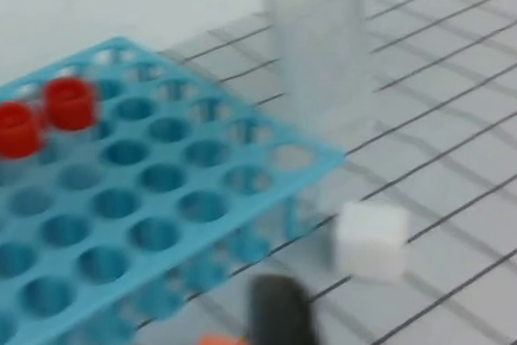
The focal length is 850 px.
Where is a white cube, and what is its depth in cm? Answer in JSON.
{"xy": [372, 231], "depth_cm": 44.8}
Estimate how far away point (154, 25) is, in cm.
66.8
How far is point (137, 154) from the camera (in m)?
0.492
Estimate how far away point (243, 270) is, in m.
0.466
